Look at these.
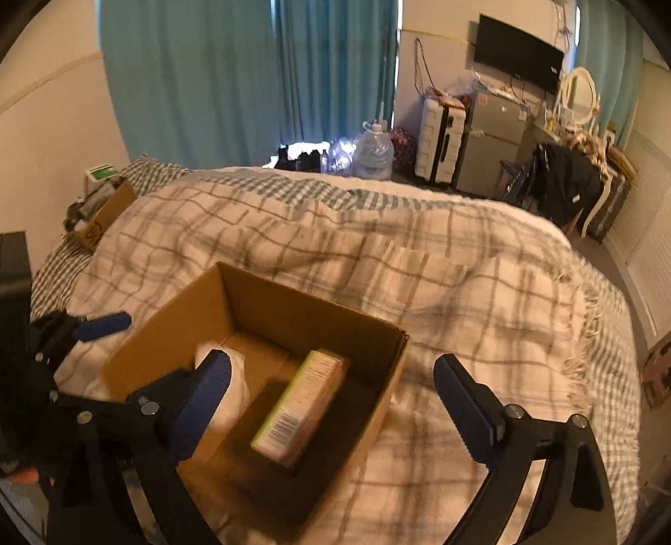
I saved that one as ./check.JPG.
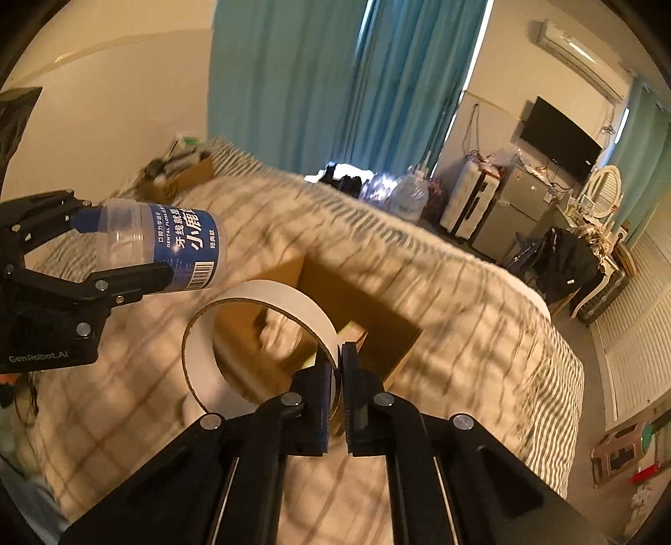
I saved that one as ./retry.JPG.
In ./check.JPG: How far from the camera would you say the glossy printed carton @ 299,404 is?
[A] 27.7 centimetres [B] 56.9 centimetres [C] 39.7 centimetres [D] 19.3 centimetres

[D]

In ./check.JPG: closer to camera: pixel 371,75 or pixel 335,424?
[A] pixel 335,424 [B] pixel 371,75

[A]

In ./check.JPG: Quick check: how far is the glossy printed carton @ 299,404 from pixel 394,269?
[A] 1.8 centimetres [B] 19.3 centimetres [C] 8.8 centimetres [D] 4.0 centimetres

[B]

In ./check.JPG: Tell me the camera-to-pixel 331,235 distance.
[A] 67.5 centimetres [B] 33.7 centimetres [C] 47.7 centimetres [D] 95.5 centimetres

[B]

